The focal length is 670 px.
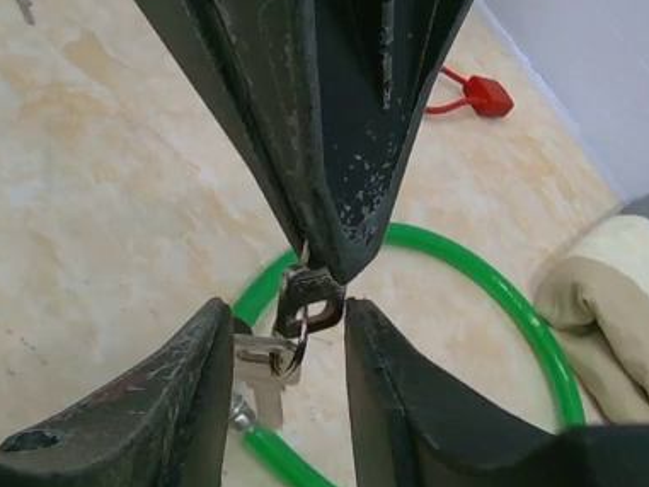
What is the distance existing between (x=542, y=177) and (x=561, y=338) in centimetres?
17.8

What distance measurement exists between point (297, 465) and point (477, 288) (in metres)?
0.20

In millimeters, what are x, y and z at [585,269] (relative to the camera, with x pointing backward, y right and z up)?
(-432, 167, -17)

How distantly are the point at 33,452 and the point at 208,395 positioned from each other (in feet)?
0.12

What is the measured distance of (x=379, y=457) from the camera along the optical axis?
87 mm

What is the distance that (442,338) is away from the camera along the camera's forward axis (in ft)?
1.23

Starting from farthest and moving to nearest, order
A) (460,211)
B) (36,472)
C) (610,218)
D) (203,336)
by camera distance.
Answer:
(610,218), (460,211), (203,336), (36,472)

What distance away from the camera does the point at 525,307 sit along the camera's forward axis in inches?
16.43

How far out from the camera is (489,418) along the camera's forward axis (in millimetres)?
84

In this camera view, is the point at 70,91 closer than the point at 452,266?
Yes

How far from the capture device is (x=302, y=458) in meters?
0.28

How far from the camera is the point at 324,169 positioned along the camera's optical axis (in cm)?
11.8

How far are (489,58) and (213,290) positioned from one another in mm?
438

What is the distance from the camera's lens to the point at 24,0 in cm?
33.7

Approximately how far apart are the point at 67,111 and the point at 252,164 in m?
0.22

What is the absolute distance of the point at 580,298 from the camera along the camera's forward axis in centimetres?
41.3

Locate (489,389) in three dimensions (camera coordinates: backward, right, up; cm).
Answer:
(-37.3, 9.1, -8.0)

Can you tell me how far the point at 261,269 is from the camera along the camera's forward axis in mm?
327

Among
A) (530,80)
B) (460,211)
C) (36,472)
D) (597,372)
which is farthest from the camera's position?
(530,80)

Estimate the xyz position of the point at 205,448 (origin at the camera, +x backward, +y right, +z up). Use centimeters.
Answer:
(-9.9, -1.8, -3.0)

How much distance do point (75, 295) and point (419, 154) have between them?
277 mm

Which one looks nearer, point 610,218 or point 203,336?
point 203,336
